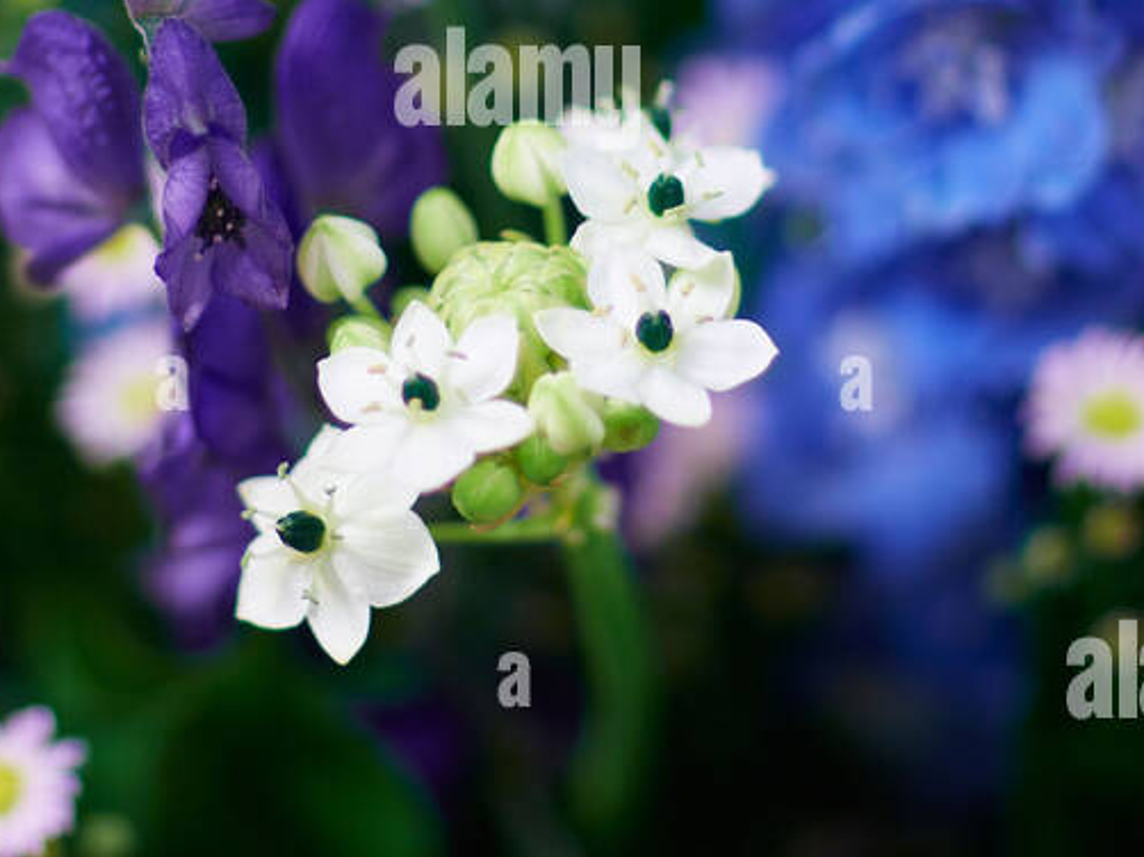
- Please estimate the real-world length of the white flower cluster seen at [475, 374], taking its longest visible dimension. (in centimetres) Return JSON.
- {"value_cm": 8.0}
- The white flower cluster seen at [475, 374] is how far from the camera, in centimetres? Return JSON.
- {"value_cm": 35.1}
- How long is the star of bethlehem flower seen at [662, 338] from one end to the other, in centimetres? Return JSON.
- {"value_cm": 2.7}
